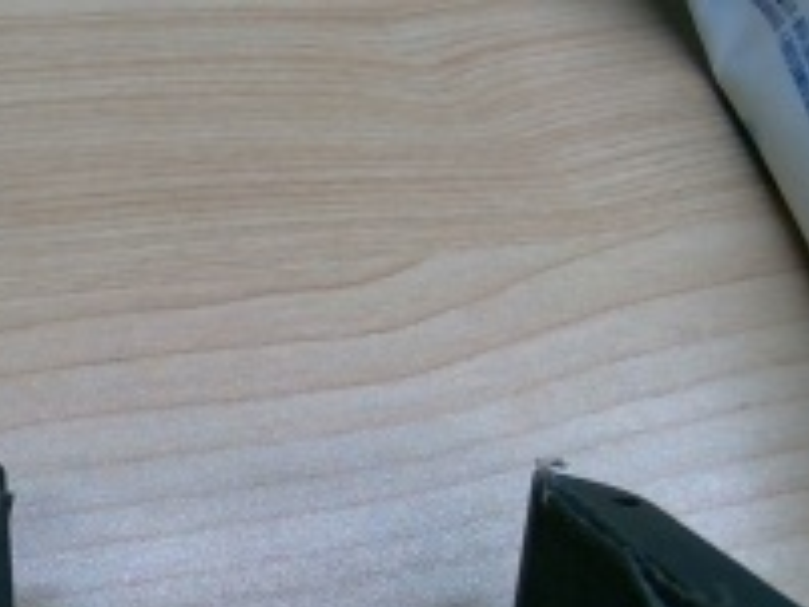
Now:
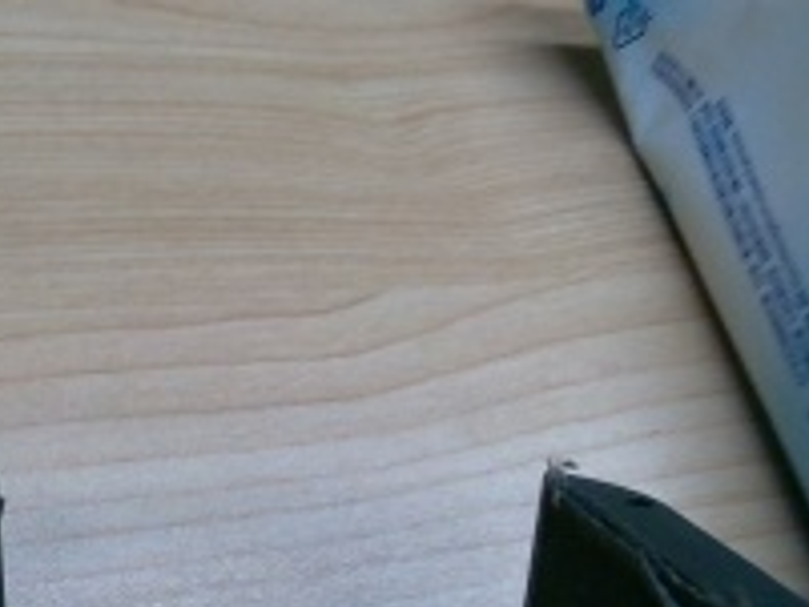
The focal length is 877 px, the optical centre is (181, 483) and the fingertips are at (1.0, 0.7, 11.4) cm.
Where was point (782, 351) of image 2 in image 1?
out of view
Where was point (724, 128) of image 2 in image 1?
out of view
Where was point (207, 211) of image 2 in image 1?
[227, 177]
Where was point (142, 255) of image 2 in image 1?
[157, 229]
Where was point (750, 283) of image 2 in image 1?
out of view
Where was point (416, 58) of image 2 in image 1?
out of view
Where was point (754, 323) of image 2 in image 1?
out of view
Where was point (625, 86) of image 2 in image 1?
[703, 8]
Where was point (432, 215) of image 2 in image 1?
[481, 167]
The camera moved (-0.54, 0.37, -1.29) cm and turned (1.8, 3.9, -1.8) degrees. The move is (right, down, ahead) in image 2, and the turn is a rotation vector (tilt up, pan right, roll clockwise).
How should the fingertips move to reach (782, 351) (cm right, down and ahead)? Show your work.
Match in image 1: out of view, so can't triangulate
Estimated depth ~ 13.6 cm
Right of the camera = (x - centre x) * depth / focal length = (782 - 181) * 13.6 / 877 = 9.3 cm
Down from the camera = (y - centre y) * depth / focal length = (351 - 483) * 13.6 / 877 = -2.0 cm
Offset = (right, down, depth) - fingertips = (9.3, -2.0, 13.6) - (1.0, 0.7, 11.4) = (8.3, -2.7, 2.2) cm
Is that point where the fingertips would close? no
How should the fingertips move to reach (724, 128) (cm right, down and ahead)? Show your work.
Match in image 1: out of view, so can't triangulate
Estimated depth ~ 15.8 cm
Right of the camera ~ 9.9 cm
Down from the camera ~ -6.5 cm
Offset = (right, down, depth) - fingertips = (9.9, -6.5, 15.8) - (1.0, 0.7, 11.4) = (8.9, -7.2, 4.4) cm
Is that point where the fingertips would close? no
